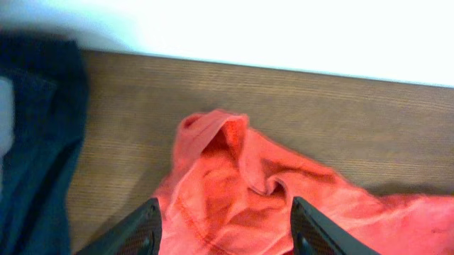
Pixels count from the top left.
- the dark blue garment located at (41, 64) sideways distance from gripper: Left 5.3 inches
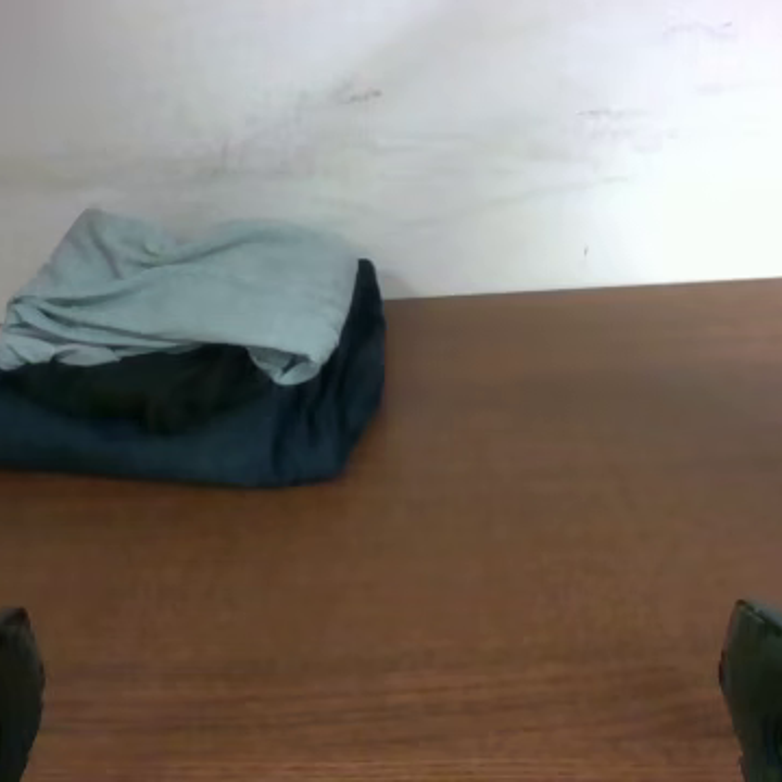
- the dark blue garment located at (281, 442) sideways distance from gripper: Left 2.3 inches
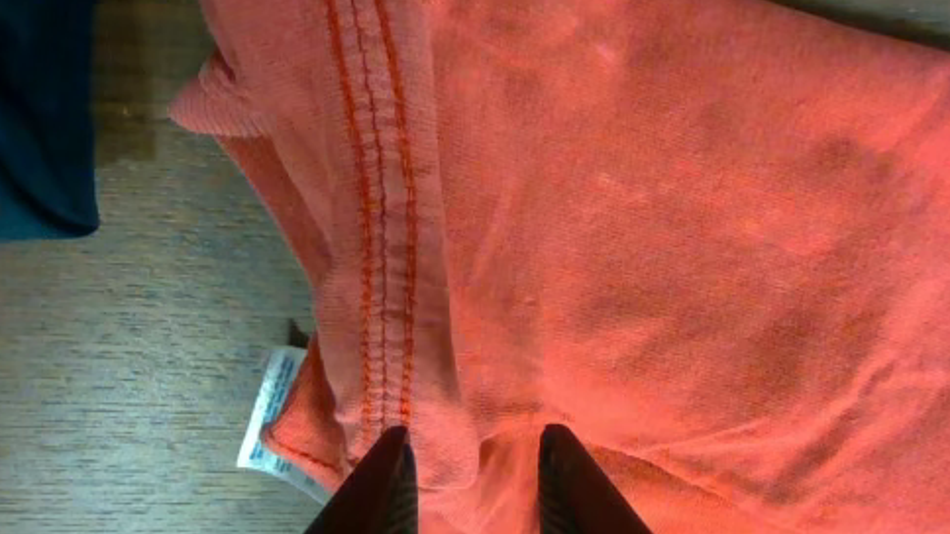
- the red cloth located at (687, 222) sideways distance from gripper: Right 1.8 inches
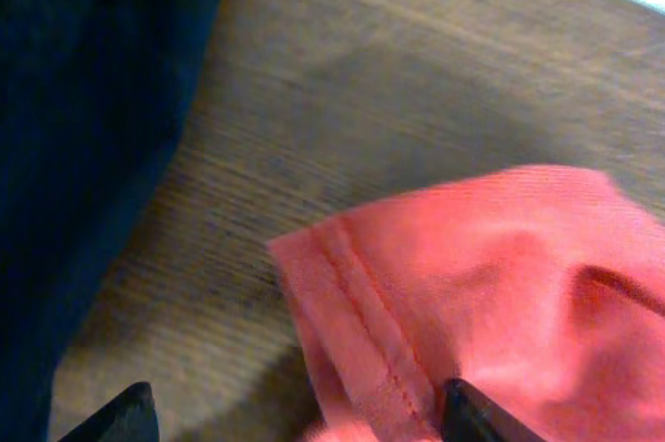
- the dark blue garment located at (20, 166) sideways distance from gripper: Left 1.9 inches
